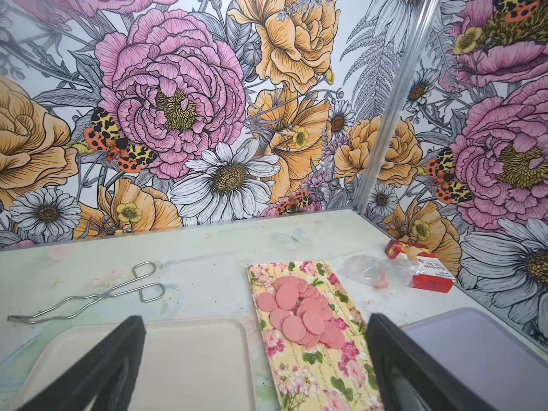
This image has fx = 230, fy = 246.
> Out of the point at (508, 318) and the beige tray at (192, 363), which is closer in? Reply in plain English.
Of the point at (508, 318) and the beige tray at (192, 363), the shallower in depth is the beige tray at (192, 363).
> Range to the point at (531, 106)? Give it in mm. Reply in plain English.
The distance between the lens and the point at (531, 106) is 564 mm.
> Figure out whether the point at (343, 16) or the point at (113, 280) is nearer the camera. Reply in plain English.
Of the point at (113, 280) and the point at (343, 16), the lower depth value goes to the point at (113, 280).
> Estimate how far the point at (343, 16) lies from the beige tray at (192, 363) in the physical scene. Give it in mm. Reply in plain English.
The point at (343, 16) lies at a distance from the beige tray at (192, 363) of about 831 mm.
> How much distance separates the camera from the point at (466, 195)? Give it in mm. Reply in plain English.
The distance between the lens and the point at (466, 195) is 690 mm.
